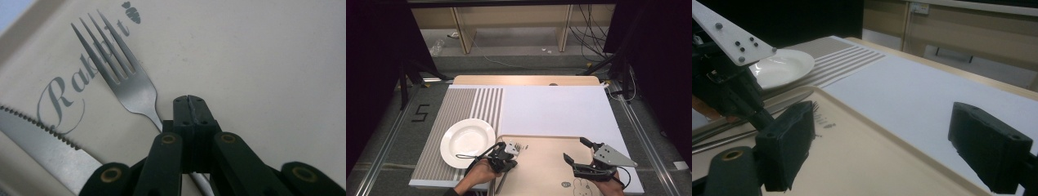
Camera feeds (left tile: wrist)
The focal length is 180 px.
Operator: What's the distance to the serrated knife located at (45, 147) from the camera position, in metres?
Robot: That's 0.103 metres.
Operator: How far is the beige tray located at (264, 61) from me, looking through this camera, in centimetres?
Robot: Somewhere near 12.6 centimetres.
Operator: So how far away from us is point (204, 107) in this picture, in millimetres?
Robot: Looks like 88 millimetres.
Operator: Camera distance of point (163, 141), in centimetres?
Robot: Roughly 6.9 centimetres.
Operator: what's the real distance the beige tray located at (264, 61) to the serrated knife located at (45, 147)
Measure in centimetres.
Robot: Around 15.3 centimetres, point to point.
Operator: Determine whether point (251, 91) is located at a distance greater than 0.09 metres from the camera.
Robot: yes
